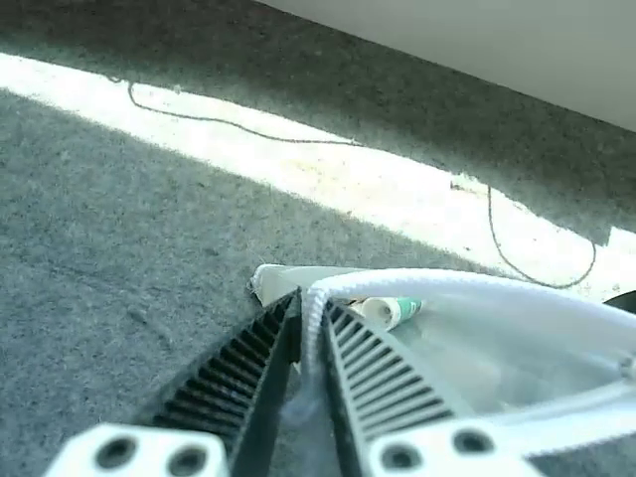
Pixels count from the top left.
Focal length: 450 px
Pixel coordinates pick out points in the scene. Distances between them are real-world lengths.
Between the point at (142, 216) and the point at (153, 199), what's the distance? roughly 1.5 cm
Find the distance between the point at (425, 71) and the point at (382, 83). Roughly 5.0 cm in a straight line.
Say how far the point at (116, 150) is from the point at (209, 203). 8.0 cm
Report the depth value at the point at (382, 83). 41.3 cm.
The point at (454, 168): more than 80 cm from the lens or not? no
Give me the range from the camera to the point at (425, 71). Somewhere near 43.0 cm.
